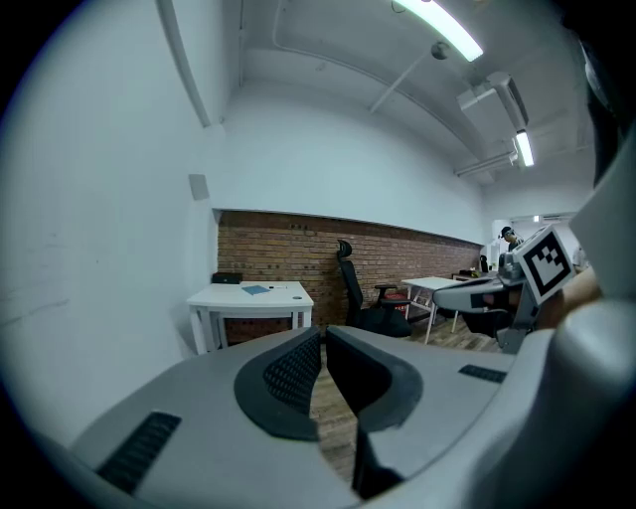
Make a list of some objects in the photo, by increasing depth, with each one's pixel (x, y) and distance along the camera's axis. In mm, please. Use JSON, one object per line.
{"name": "blue cloth", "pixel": [252, 290], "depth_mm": 1068}
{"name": "black office chair", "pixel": [383, 317], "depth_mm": 1083}
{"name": "black box", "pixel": [219, 277], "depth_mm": 1157}

